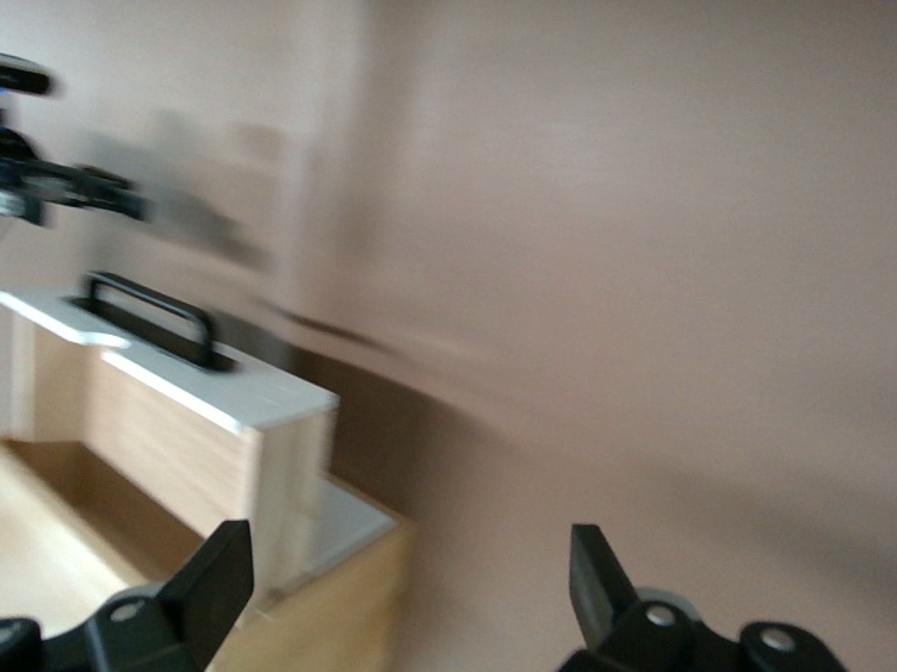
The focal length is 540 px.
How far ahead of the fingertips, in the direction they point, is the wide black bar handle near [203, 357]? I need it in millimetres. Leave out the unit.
230
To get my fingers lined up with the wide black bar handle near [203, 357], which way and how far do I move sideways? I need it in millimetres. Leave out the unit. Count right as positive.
-165
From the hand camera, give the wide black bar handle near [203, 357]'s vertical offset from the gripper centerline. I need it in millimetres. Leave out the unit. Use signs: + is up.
19
